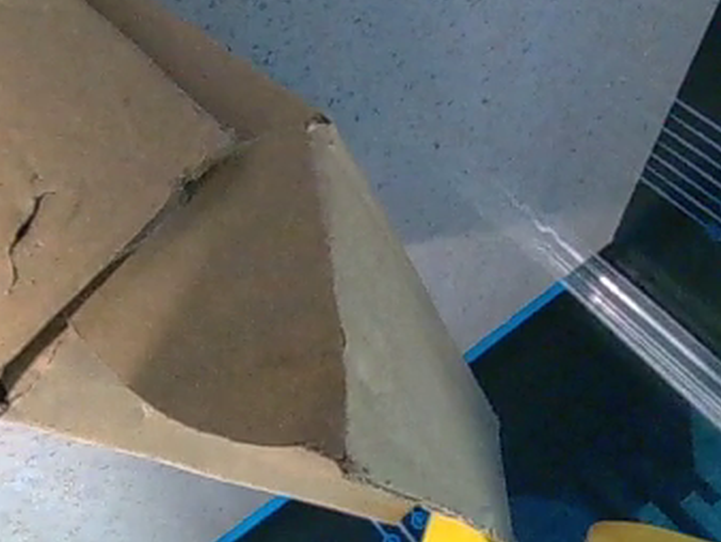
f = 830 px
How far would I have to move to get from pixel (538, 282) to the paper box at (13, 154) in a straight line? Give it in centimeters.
about 78.0 centimeters
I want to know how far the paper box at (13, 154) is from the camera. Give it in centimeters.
about 11.9 centimeters
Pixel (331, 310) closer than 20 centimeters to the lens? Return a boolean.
true
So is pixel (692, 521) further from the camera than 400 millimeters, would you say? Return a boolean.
true
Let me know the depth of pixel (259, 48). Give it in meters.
about 0.340 meters
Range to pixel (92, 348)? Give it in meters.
about 0.110 meters
